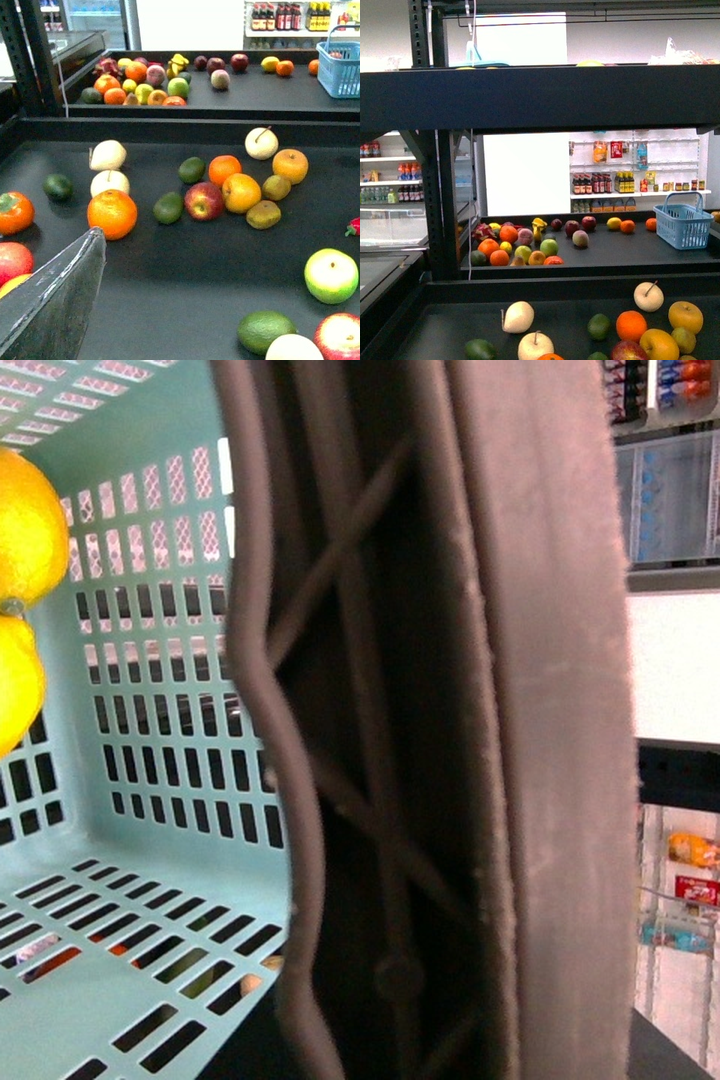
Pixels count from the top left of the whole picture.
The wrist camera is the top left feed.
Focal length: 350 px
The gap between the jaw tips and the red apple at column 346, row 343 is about 42.6 cm.
